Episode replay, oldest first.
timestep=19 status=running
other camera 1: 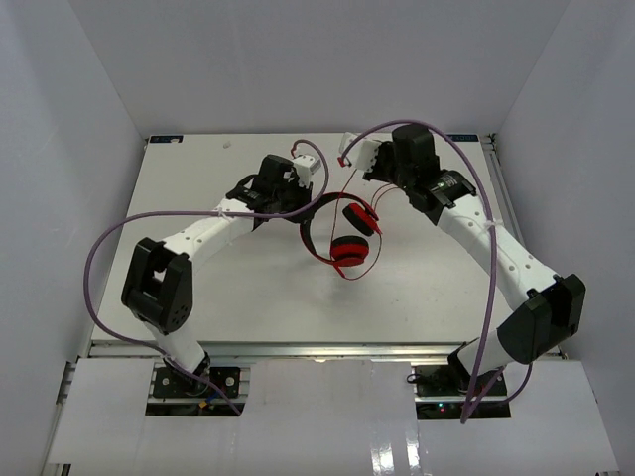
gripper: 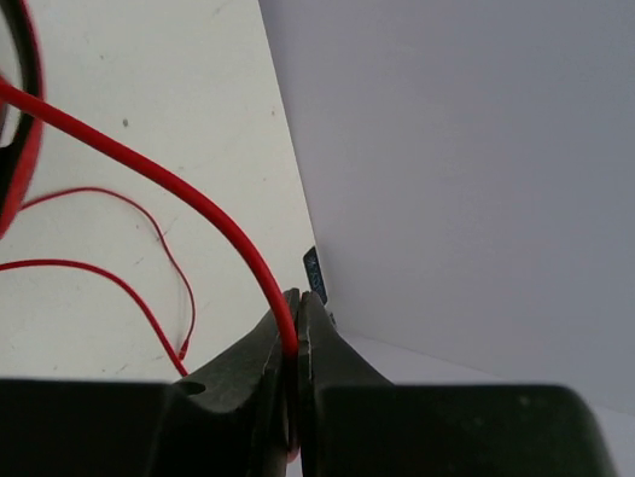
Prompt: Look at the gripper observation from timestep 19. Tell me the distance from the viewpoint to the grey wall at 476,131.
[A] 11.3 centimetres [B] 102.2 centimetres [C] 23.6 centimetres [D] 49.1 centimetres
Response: [D] 49.1 centimetres

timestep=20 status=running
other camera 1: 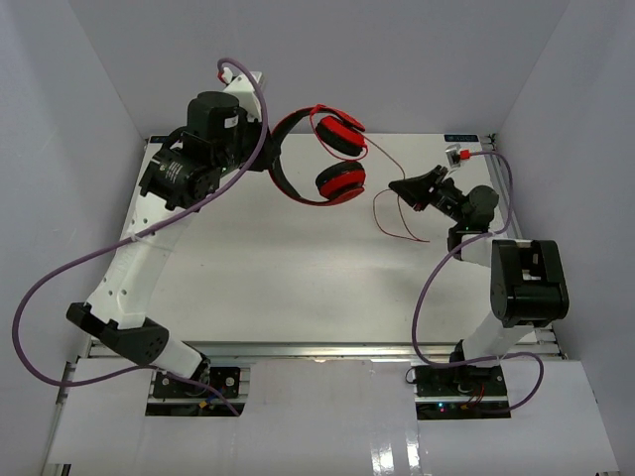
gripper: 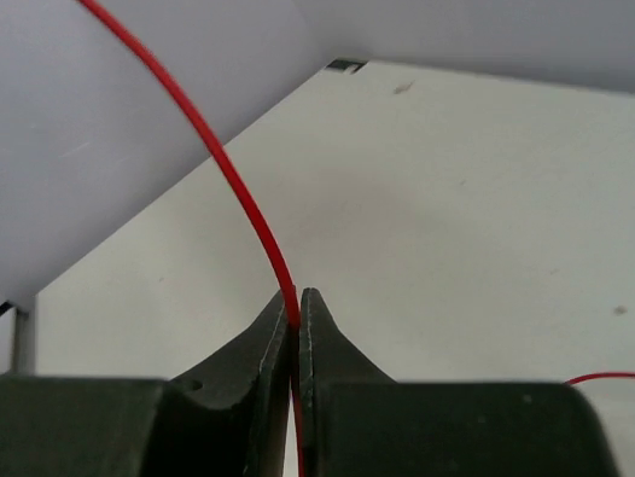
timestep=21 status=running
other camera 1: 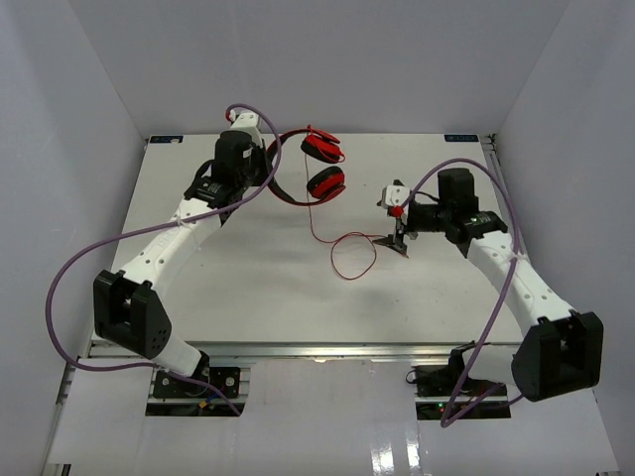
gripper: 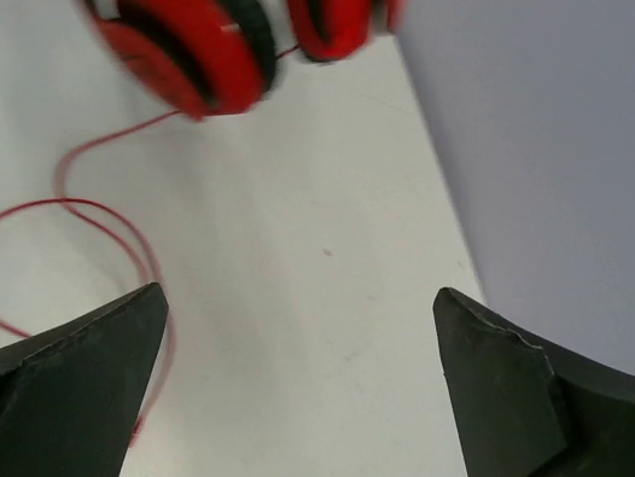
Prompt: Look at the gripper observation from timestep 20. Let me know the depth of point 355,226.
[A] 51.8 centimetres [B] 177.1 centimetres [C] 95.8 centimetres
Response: [A] 51.8 centimetres

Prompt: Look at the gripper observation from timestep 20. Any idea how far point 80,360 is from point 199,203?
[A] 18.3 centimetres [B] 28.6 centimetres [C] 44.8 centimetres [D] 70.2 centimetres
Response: [B] 28.6 centimetres

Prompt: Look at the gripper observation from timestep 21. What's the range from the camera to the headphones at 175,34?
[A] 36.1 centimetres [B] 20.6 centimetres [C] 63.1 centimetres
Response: [B] 20.6 centimetres

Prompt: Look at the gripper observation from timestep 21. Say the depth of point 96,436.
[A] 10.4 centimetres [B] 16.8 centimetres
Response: [A] 10.4 centimetres

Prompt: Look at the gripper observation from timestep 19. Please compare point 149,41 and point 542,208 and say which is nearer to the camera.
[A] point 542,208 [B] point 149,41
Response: [B] point 149,41

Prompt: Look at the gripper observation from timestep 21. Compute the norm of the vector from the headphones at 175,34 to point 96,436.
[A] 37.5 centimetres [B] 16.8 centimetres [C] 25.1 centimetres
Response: [B] 16.8 centimetres

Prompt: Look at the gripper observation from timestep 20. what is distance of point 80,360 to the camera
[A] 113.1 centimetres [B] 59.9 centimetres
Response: [B] 59.9 centimetres

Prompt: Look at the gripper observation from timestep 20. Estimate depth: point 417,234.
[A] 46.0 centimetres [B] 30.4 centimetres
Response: [A] 46.0 centimetres

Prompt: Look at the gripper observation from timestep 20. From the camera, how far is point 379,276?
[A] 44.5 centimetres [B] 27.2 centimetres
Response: [A] 44.5 centimetres

